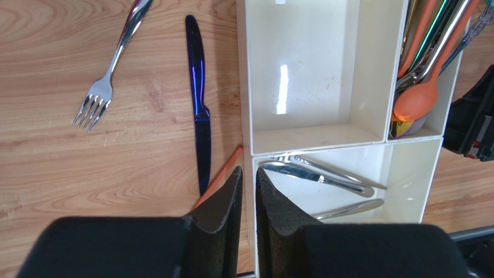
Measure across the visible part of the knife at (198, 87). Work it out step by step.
Physical size ≈ 20.3 cm
Edges: (193, 16), (207, 186)
Apparent size = √((207 - 193)² + (186 - 16)²) = 171 px
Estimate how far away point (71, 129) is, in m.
0.280
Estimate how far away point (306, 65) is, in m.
0.299
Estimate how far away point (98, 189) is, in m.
0.309
